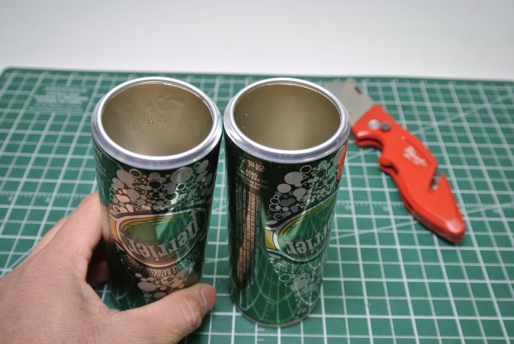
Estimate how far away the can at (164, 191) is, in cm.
28.0
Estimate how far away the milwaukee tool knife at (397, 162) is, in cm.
41.1
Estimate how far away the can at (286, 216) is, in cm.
28.4
